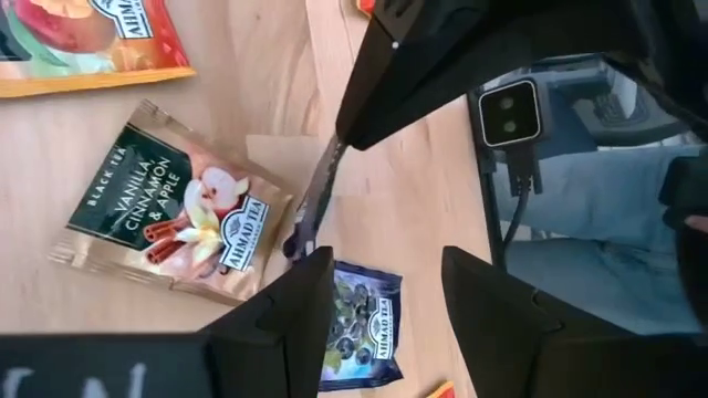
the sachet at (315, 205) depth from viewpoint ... 12.2 centimetres.
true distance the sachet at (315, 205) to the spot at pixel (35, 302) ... 9.7 centimetres.
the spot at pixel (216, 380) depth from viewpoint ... 3.7 centimetres.
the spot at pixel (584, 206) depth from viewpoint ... 71.7 centimetres.
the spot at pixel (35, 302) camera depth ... 11.7 centimetres.
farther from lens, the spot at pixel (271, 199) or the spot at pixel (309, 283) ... The spot at pixel (271, 199).
